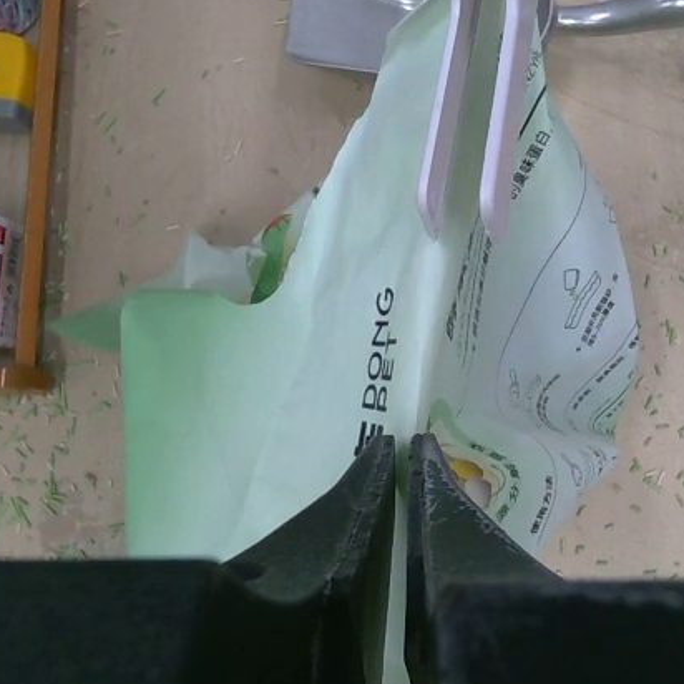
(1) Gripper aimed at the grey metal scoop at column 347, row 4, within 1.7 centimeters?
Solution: no
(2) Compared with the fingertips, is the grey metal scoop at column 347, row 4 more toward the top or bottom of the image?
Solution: The grey metal scoop at column 347, row 4 is closer to the top edge than the fingertips.
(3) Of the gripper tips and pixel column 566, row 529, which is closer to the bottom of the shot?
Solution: Pixel column 566, row 529 is nearer the bottom of the shot than the gripper tips.
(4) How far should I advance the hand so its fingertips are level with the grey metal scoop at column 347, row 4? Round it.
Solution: About 29 centimeters, forward only.
